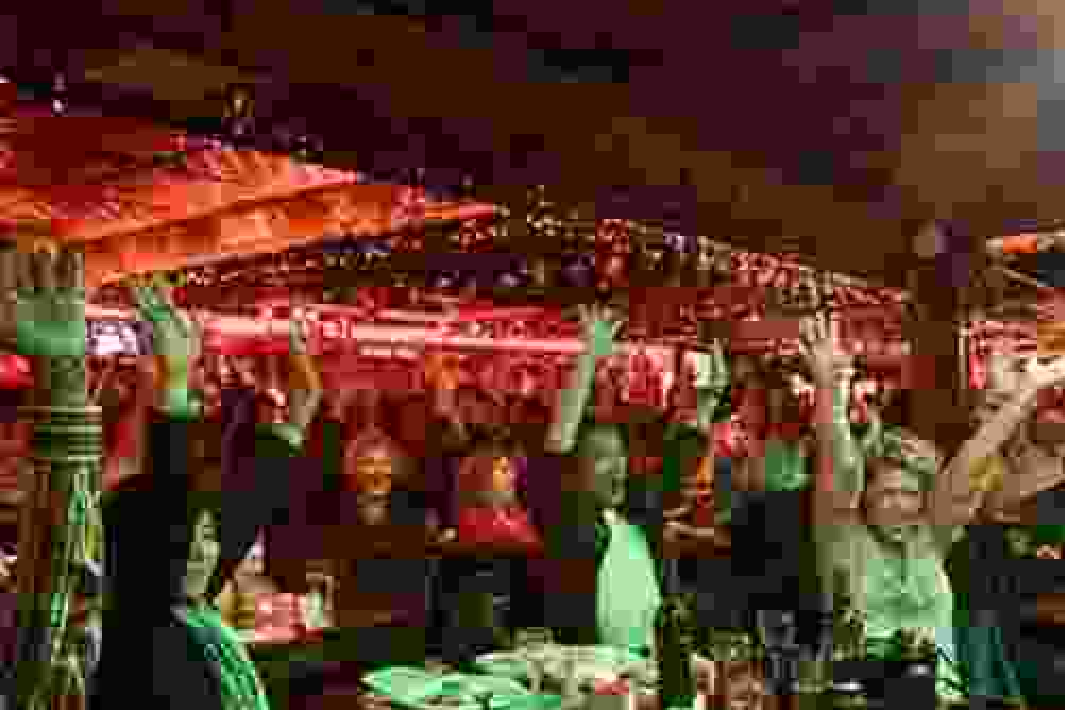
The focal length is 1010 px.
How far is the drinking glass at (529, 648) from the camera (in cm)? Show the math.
Opposite edges: (541, 628), (535, 690)
Physical size: about 18.2 cm
Apparent size = sqrt((541 - 535)^2 + (690 - 628)^2) = 62 px
Depth = focal length * physical size / apparent size = 1010 * 18.2 / 62 = 296.5 cm
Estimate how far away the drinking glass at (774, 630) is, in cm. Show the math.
Opposite edges: (757, 630), (797, 630)
Physical size: about 9.8 cm
Apparent size = 797 - 757 = 40 px
Depth = focal length * physical size / apparent size = 1010 * 9.8 / 40 = 247.4 cm
